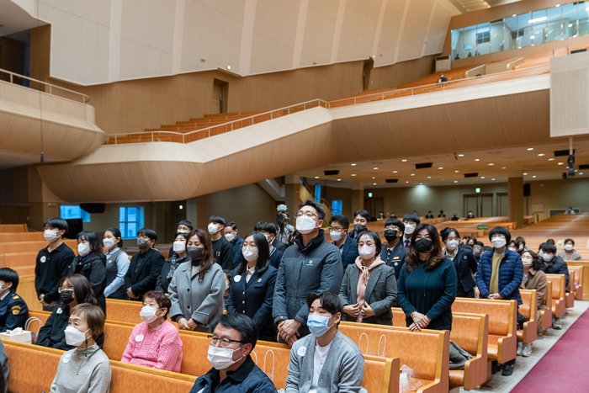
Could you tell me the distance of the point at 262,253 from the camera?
3.62 meters

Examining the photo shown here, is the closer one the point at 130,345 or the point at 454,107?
the point at 130,345

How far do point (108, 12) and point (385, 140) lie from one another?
10011 millimetres

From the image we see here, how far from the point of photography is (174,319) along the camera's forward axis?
13.3 feet

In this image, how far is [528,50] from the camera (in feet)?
85.9

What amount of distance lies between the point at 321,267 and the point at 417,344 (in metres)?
1.03

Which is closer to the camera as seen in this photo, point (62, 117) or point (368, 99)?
point (62, 117)

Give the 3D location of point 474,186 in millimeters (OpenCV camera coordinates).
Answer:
(12234, -684, 31312)

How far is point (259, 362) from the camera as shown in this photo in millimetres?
3295

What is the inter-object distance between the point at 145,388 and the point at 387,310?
1980 millimetres

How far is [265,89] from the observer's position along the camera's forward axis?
20.0m

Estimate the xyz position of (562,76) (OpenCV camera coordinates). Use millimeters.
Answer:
(7592, -3409, 13086)

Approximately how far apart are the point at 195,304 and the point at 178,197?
382 inches

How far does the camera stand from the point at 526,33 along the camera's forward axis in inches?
1048

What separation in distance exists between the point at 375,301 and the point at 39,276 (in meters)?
3.58

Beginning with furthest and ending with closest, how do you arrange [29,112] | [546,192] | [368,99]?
[546,192], [368,99], [29,112]

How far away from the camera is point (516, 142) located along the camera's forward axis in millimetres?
15523

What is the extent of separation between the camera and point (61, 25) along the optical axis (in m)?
12.9

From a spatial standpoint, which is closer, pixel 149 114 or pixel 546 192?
pixel 149 114

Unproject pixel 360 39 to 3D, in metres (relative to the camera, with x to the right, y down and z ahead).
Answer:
(3.26, -7.73, 22.81)

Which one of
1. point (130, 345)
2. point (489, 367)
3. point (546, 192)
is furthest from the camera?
point (546, 192)

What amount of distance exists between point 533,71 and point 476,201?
18622 mm

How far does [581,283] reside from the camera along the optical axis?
10.5m
